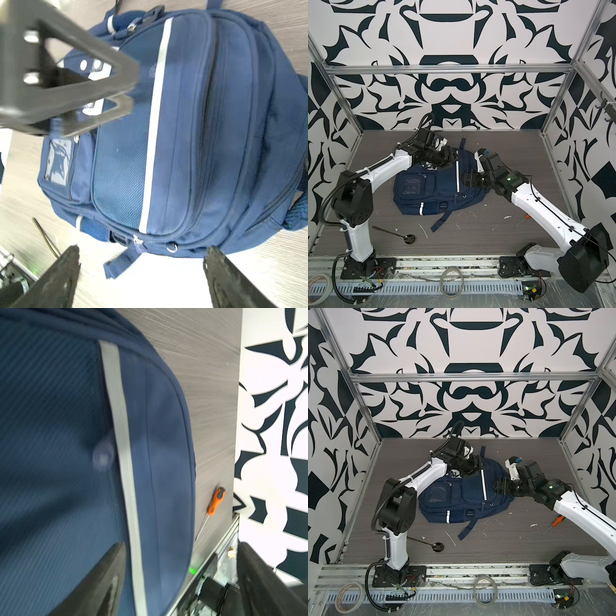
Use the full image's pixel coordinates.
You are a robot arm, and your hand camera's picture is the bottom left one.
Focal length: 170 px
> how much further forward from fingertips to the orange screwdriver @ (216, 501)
325 millimeters
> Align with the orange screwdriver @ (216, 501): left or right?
Right
